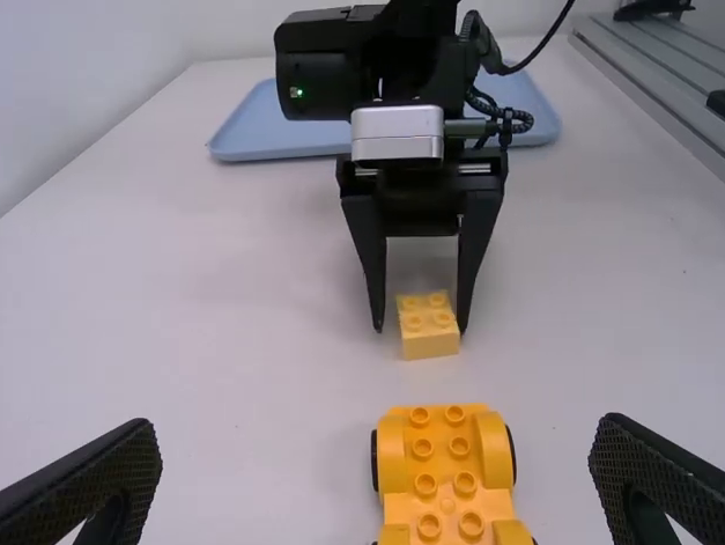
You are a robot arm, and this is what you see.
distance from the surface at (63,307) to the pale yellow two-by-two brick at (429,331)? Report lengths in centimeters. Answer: Approximately 26.9 centimeters
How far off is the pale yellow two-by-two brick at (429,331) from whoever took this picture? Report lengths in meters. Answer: Approximately 0.253 meters
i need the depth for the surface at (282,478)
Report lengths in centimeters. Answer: Approximately 21.4 centimeters
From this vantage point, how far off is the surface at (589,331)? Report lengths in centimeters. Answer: Approximately 26.4 centimeters
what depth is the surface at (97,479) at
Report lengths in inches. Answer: Approximately 3.0 inches
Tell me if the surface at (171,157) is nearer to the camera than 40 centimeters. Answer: Nope
